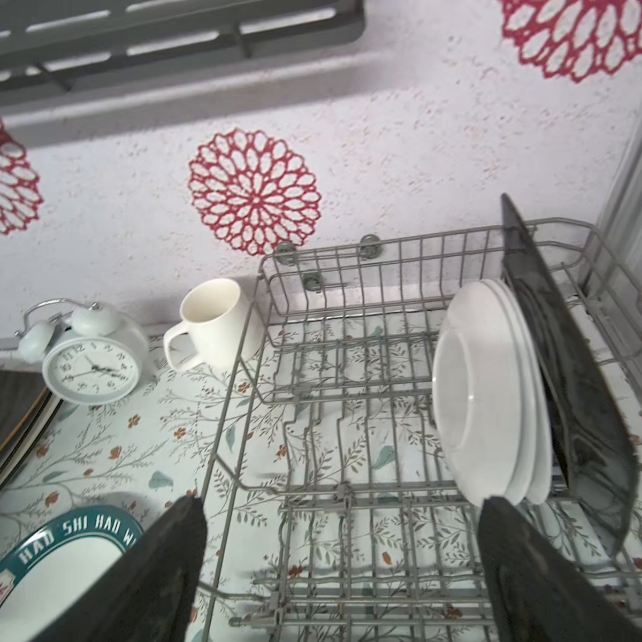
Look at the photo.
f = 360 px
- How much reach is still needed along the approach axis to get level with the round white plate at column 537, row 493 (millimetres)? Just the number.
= 118
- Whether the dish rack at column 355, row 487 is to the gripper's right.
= yep
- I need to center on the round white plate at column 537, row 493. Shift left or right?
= right
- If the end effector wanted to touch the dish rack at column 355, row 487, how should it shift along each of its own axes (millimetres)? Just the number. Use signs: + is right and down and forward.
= [11, 231, 200]
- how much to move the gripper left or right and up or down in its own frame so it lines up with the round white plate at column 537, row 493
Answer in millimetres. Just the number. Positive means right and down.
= [140, 136]
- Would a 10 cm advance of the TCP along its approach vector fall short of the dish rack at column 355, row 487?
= yep
